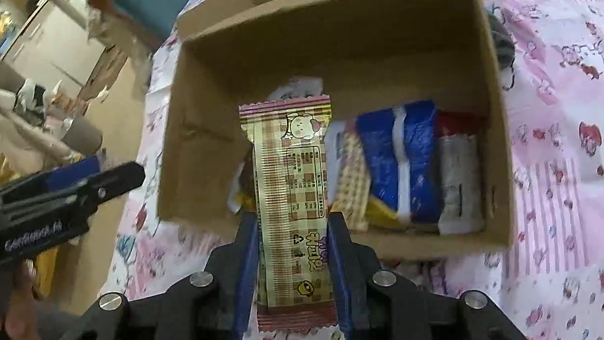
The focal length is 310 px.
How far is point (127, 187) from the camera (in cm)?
17.5
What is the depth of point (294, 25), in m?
0.26
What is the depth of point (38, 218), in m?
0.10
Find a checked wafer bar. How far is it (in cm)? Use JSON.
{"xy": [292, 191], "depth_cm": 11.7}
